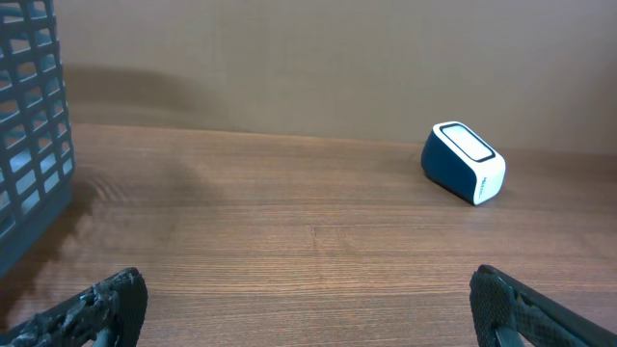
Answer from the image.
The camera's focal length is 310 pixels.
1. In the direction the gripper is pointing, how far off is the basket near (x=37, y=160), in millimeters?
203
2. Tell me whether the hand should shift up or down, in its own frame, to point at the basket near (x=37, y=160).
down
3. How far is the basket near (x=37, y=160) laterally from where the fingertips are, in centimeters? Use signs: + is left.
26.3
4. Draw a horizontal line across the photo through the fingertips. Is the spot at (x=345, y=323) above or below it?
below
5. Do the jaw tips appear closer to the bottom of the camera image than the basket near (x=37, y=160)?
yes
